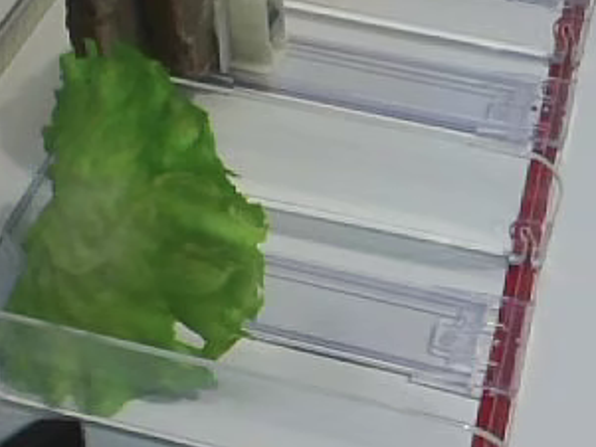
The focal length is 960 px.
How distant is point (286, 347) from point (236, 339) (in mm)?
32

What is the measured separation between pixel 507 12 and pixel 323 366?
0.683 feet

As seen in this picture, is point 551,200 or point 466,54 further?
point 466,54

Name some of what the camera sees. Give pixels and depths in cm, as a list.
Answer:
- red strip (507,404): 31.8 cm
- lettuce (141,228): 29.2 cm

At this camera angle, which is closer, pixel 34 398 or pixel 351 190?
pixel 34 398

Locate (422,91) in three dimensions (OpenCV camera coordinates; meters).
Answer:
(0.054, -0.057, 0.415)

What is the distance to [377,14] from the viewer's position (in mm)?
447

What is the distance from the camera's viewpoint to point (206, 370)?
1.047 feet

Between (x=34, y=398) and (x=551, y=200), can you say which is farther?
(x=551, y=200)

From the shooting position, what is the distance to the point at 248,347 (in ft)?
1.10

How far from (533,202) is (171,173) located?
0.16m

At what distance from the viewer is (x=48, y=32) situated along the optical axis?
441 mm

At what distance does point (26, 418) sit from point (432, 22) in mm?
248

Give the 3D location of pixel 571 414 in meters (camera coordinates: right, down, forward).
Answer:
(0.092, 0.064, 0.316)

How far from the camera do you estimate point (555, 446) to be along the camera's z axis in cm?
30.9

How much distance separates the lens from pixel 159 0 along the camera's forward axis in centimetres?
35.5

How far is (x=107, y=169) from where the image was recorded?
29.3 cm

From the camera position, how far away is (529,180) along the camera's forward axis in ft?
1.26
